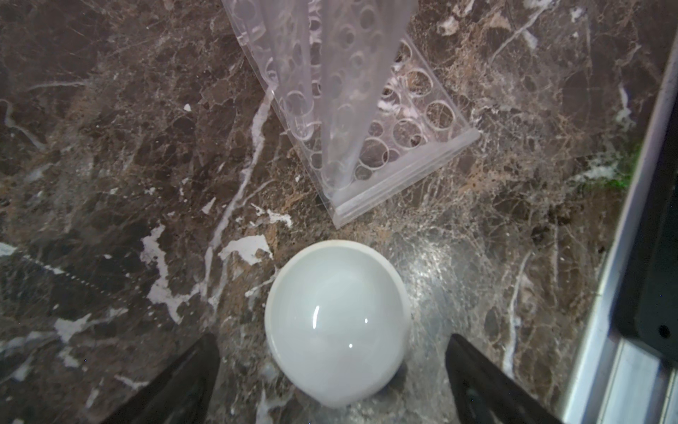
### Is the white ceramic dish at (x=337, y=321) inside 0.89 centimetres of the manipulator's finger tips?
no

